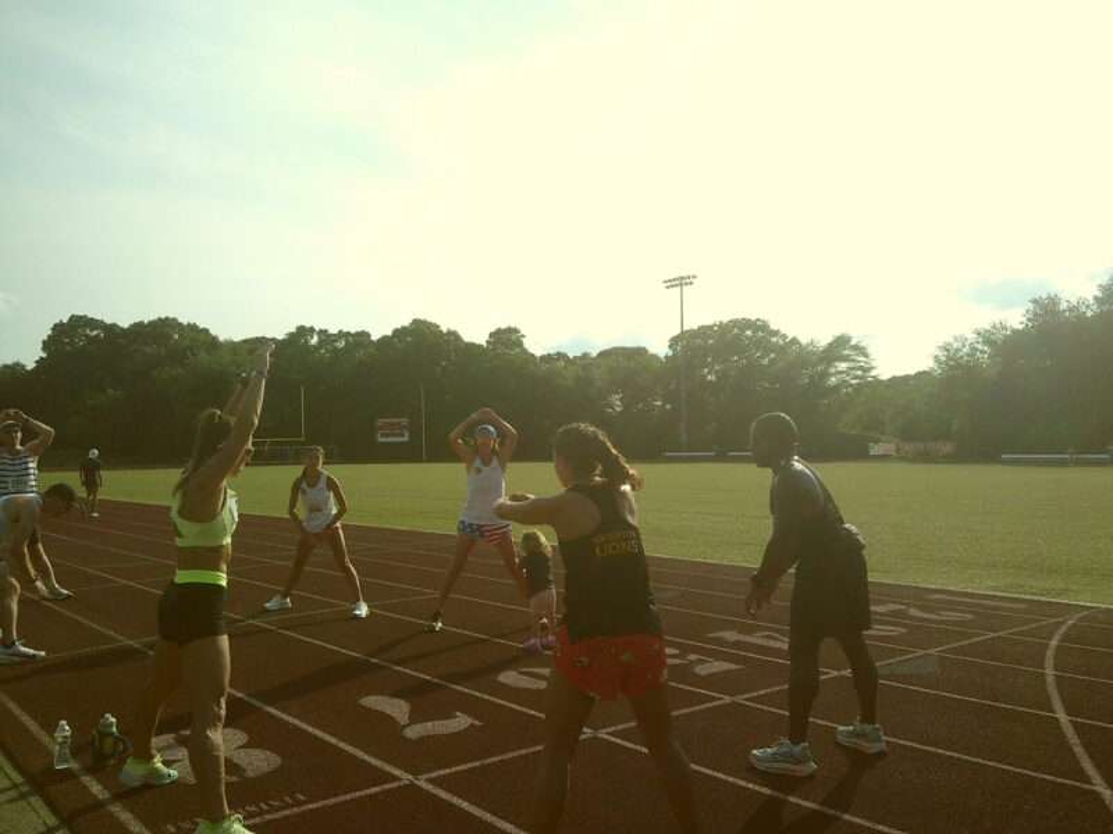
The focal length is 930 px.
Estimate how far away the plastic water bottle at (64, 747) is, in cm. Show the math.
Edges: (63, 719), (63, 770)
Real size ≈ 29.2 cm
Apparent size = 770 - 719 = 51 px
Depth = focal length · real size / apparent size = 930 · 29.2 / 51 = 532.5 cm
